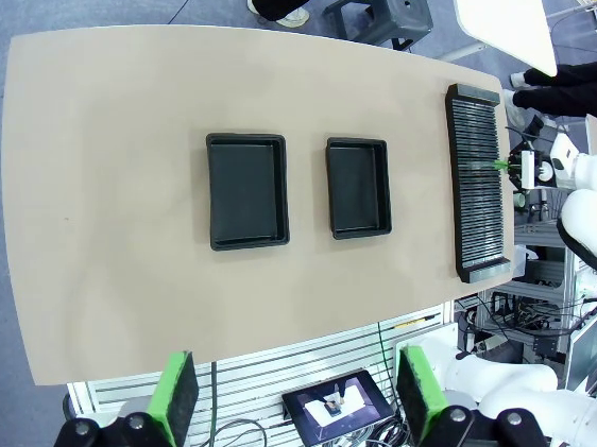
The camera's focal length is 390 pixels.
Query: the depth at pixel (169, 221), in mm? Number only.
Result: 601
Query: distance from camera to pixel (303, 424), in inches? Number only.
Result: 30.8
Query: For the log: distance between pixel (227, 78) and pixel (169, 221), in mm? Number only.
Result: 269
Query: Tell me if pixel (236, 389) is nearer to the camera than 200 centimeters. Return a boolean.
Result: true
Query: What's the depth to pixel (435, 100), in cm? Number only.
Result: 84.2
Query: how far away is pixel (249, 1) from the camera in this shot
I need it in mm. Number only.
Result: 1509
